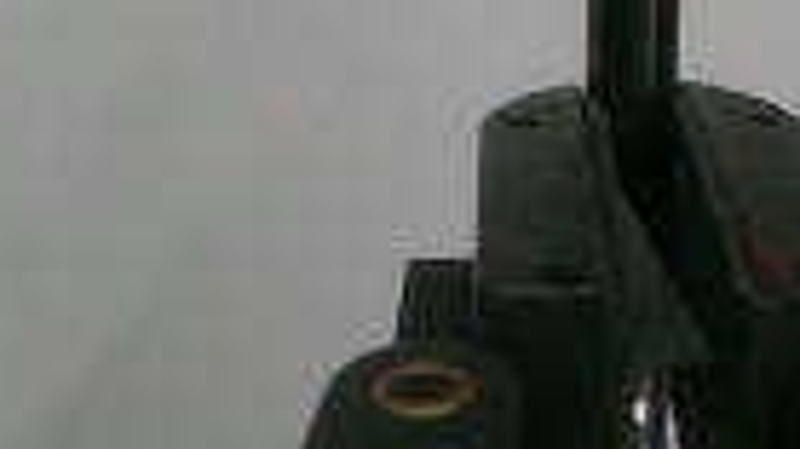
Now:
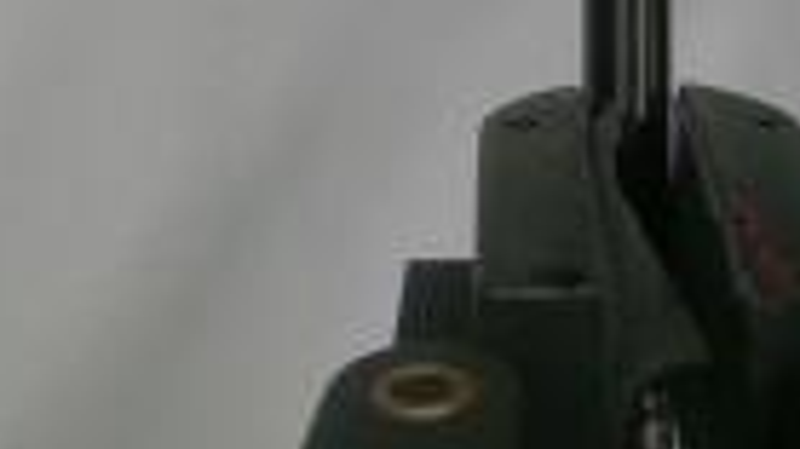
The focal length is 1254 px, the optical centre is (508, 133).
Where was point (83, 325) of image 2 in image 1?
[349, 309]
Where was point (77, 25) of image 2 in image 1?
[353, 53]
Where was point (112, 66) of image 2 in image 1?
[380, 89]
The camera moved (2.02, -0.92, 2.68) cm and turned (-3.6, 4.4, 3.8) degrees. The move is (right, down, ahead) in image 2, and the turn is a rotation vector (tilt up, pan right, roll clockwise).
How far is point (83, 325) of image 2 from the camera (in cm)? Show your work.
Same point in image 1: (349, 309)
Lens distortion: small
Corrected for the turn = (349, 309) rotated by (3.6, -4.4, -3.8) degrees = (261, 244)
Disparity in x = 261 - 83 = 178 px
Pixels from centre = 261 - 508 = -247 px
Depth = (focal length * move right - pixels from centre * move ahead) / disparity = (1254 * 2.02 - (-247) * 2.68) / 178 = (2533.08 - (-661.96)) / 178 = 3195.04 / 178 = 17.9 cm
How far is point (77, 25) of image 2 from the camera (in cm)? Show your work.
Same point in image 1: (353, 53)
Lens distortion: small
Corrected for the turn = (353, 53) rotated by (3.6, -4.4, -3.8) degrees = (245, -14)
Disparity in x = 245 - 77 = 168 px
Pixels from centre = 245 - 508 = -263 px
Depth = (focal length * move right - pixels from centre * move ahead) / disparity = (1254 * 2.02 - (-263) * 2.68) / 168 = (2533.08 - (-704.84)) / 168 = 3237.92 / 168 = 19.3 cm
